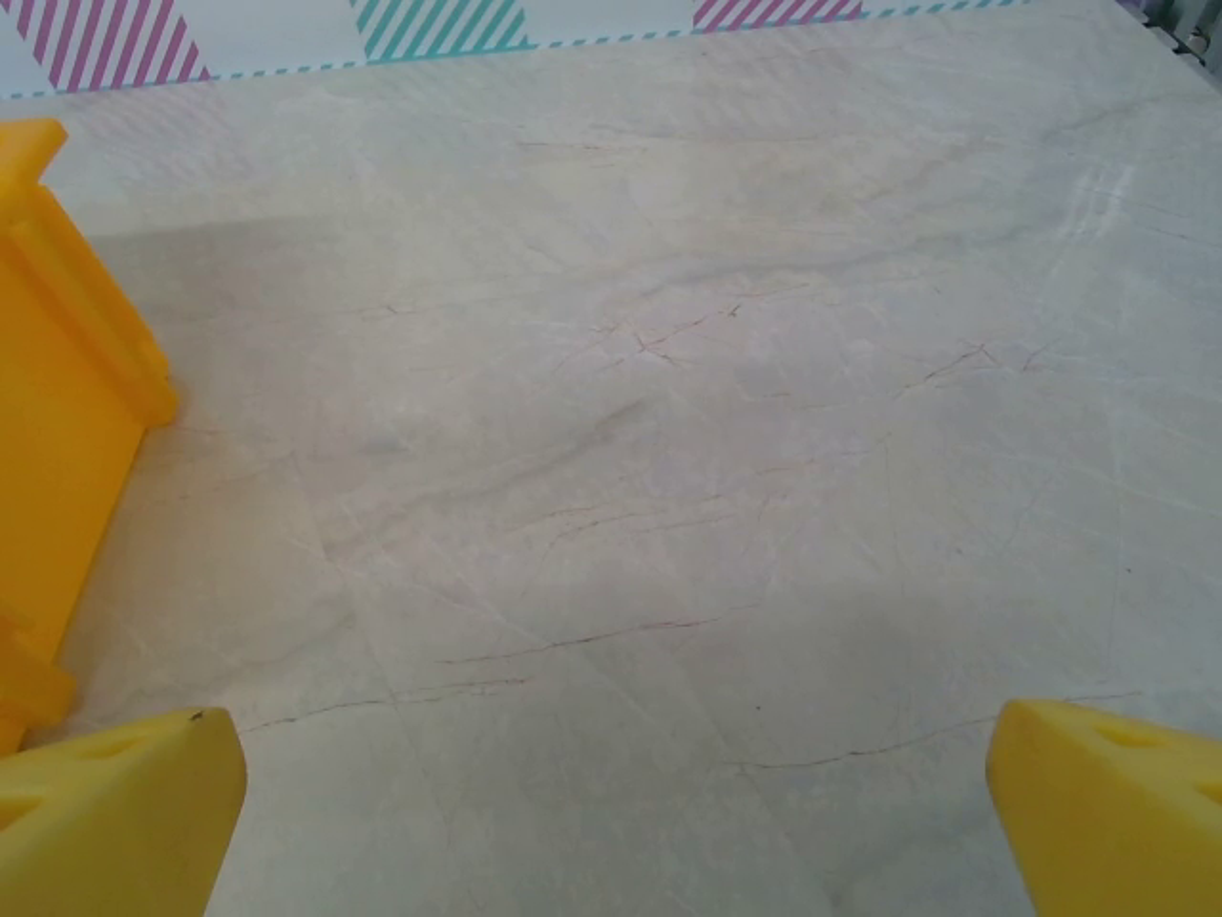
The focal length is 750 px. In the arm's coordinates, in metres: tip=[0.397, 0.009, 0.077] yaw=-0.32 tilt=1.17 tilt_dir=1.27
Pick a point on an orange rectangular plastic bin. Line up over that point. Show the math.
Orange rectangular plastic bin: at (83, 363)
Spot straight below the gripper: (634, 867)
Error right in the picture ≈ -0.136 m
Error up in the picture ≈ 0.110 m
Picture right, in the arm's axes = (cos(yaw), sin(yaw)) = (cos(-0.32), sin(-0.32)) = (0.949, -0.315)
Picture up, in the arm's axes = (-sin(yaw), cos(yaw)) = (0.315, 0.949)
Move = error right × picture right + error up × picture up = -0.136 × (0.949, -0.315) + 0.110 × (0.315, 0.949) = (-0.094, 0.147) m
New position = tip + move = (0.397, 0.009) + (-0.094, 0.147) = (0.303, 0.156) m
Length of the move = √((-0.094)² + 0.147²) = 0.174 m
Lined up already (within 0.02 m)? 0.174 ≥ 0.02, so no
